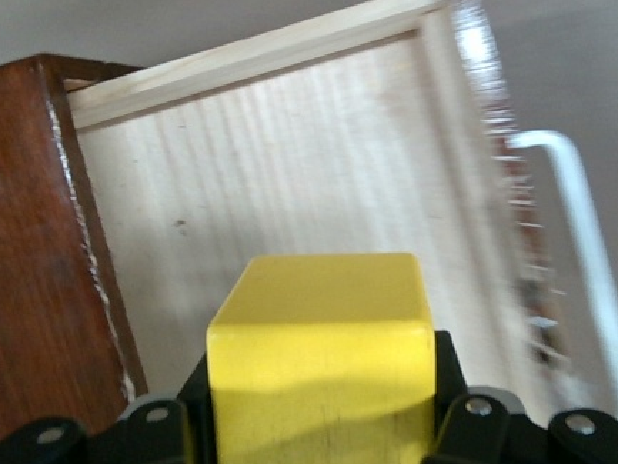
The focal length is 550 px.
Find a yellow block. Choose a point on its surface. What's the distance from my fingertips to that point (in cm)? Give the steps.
Where the fingertips would meet: at (332, 357), depth: about 16.4 cm
Yellow block: at (323, 340), depth: about 13.1 cm
Ahead = object depth - fingertip depth = 13.1 - 16.4 = -3.3 cm
Right of the fingertips: about 0.0 cm
Down from the fingertips: about -1.6 cm
Total distance = sqrt(ahead^2 + right^2 + down^2) = sqrt((-3.3)^2 + 0.0^2 + (-1.6)^2) = 3.7 cm
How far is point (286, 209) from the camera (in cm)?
31.2
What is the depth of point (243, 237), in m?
0.317
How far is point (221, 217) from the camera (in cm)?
31.7
